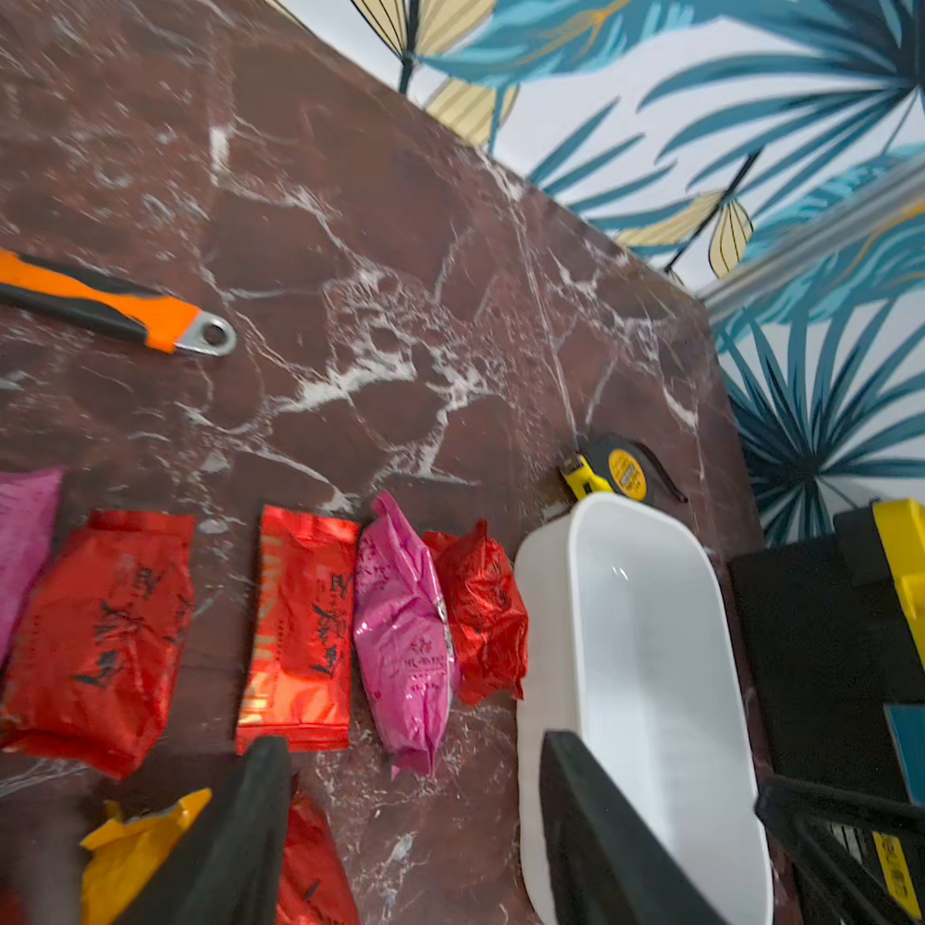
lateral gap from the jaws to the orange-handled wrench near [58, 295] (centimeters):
left 16.3
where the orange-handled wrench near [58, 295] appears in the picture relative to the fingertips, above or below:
above
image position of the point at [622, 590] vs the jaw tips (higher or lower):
higher
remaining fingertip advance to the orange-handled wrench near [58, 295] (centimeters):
18.3
